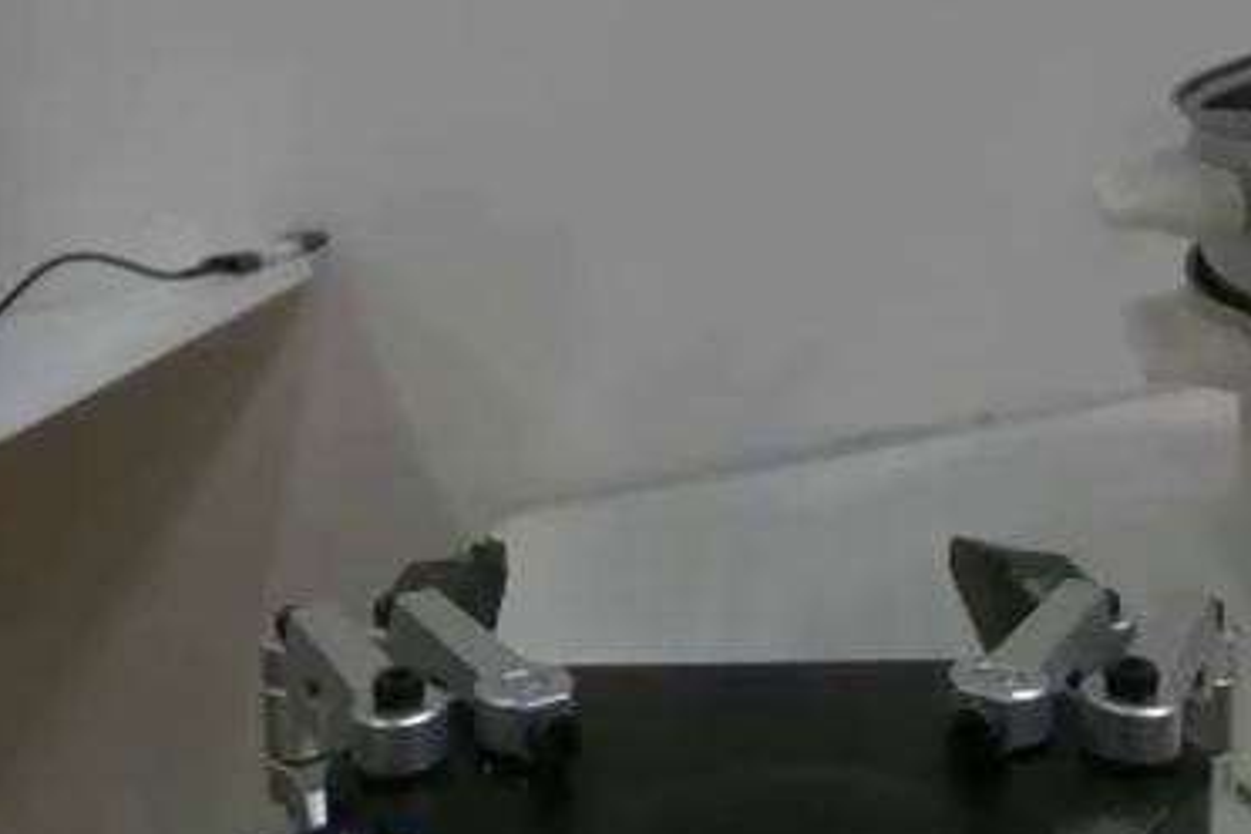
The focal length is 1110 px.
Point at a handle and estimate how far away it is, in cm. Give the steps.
Location: (1175, 196)
Opposite edges: (1099, 179), (1245, 205)
Apparent size = √((1245 - 1099)² + (205 - 179)²) = 148 px
Real size ≈ 5.4 cm
Depth = focal length · real size / apparent size = 1110 · 5.4 / 148 = 40.5 cm
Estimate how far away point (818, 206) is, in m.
0.71
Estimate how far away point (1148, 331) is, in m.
0.45
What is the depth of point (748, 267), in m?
0.73
